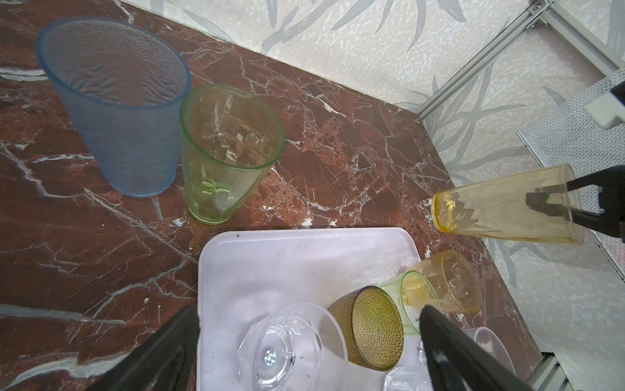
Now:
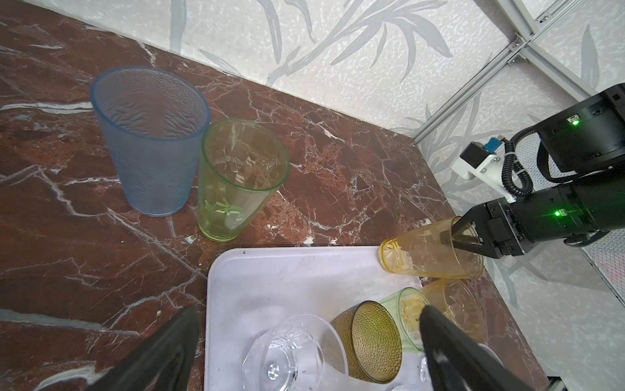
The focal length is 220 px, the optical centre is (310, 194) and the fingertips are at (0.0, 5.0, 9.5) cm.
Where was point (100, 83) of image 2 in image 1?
[49, 37]
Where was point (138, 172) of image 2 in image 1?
[110, 147]
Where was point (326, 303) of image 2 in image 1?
[325, 287]
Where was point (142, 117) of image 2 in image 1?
[114, 83]
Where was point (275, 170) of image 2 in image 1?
[269, 146]
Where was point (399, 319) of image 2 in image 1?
[401, 304]
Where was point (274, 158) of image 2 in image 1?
[268, 132]
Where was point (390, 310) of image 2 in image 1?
[392, 295]
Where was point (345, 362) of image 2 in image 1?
[345, 349]
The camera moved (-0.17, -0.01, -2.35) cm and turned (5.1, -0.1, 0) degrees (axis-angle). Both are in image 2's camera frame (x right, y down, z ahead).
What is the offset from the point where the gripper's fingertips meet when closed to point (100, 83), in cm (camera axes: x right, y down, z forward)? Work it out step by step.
Match in image 1: (49, 37)
Lens distortion: small
Without the rotation = (49, 37) rotated by (-5.1, 0.1, 0) degrees = (65, 65)
Parallax in x = 65 - 100 = -35 px
Pixels from centre = 65 - 310 = -245 px
Depth = (focal length * move right - pixels from centre * move ahead) / parallax = (220 * (-0.17) - (-245) * (-2.35)) / (-35) = (-37.4 - 575.75) / (-35) = -613.15 / (-35) = 17.5 cm
Right of the camera: about -16.8 cm
Down from the camera: about -8.3 cm
Offset = (right, down, depth) - fingertips = (-16.8, -8.3, 17.5) - (0.0, 5.0, 9.5) = (-16.8, -13.3, 8.0) cm
Between the fingers? no
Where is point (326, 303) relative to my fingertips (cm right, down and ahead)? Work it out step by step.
Match in image 1: (325, 287)
Lens distortion: small
Without the rotation = (325, 287) rotated by (-5.1, 0.1, 0) degrees = (326, 311)
Parallax in y = 311 - 303 = 8 px, too small to triangulate
Estimated depth: about 32.1 cm
Right of the camera: about 2.3 cm
Down from the camera: about 15.0 cm
Offset = (right, down, depth) - fingertips = (2.3, 15.0, 32.1) - (0.0, 5.0, 9.5) = (2.3, 10.0, 22.6) cm
Between the fingers? no
